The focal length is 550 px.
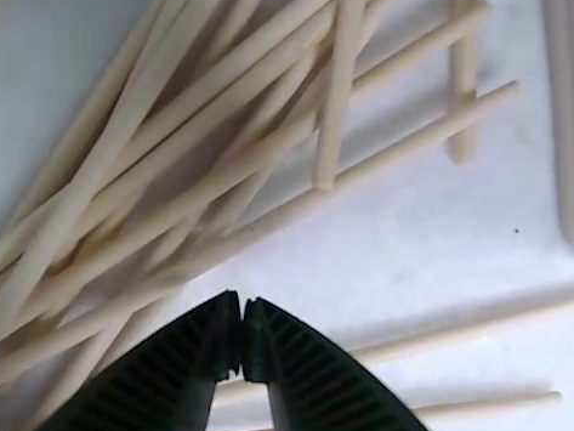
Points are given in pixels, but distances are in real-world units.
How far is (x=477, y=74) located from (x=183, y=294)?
99 millimetres

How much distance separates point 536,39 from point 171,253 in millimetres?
114

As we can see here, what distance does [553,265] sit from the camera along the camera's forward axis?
0.537ft

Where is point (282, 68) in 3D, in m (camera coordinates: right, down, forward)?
(-0.001, -0.035, 0.134)

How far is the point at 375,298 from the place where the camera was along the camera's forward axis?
15.4 centimetres

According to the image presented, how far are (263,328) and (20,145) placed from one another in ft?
0.238

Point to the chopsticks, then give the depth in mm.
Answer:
(239, 159), 136 mm

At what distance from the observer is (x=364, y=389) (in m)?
0.100

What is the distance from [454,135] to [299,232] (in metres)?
0.050

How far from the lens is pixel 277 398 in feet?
0.340

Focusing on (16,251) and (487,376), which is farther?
(487,376)

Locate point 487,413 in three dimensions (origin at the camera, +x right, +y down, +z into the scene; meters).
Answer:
(0.060, 0.059, 0.164)

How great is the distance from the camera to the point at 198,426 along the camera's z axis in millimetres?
105

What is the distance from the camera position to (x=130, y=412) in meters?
0.092

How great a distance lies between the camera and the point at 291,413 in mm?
94

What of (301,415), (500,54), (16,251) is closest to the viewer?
(301,415)

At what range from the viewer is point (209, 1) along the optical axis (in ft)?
0.421
